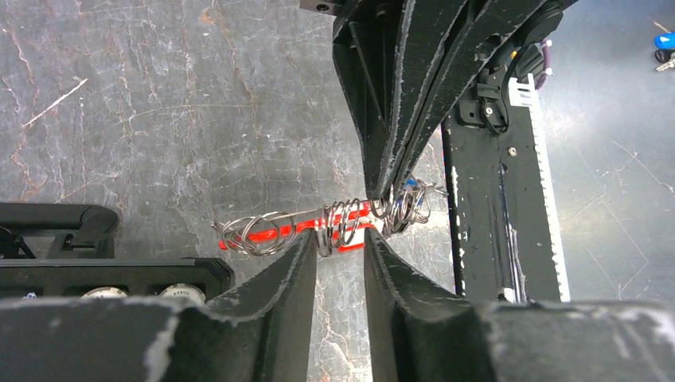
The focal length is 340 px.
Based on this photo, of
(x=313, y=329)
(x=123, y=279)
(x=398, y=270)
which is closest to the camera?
(x=398, y=270)

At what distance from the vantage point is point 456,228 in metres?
0.369

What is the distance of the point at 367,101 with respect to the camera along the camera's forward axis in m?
0.165

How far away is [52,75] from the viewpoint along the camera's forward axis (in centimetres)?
32.3

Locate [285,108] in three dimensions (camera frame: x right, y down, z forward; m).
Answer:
(-0.061, -0.088, 0.363)

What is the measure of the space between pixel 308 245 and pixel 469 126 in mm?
337

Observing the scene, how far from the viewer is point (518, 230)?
379 mm

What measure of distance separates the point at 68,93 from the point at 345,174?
275 mm

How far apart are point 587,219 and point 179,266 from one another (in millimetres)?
436

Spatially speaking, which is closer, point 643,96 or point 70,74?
point 70,74

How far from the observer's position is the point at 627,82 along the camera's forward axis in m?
0.473

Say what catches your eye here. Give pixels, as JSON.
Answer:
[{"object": "long red tag", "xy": [271, 235]}]

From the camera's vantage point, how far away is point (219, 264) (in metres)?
0.258

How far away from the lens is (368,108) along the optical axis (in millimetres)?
164

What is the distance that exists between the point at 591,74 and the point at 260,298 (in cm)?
55.6

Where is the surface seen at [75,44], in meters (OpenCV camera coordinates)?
(-0.263, -0.146, 0.335)

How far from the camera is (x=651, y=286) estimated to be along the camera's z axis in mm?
396

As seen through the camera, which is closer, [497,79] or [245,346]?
[245,346]
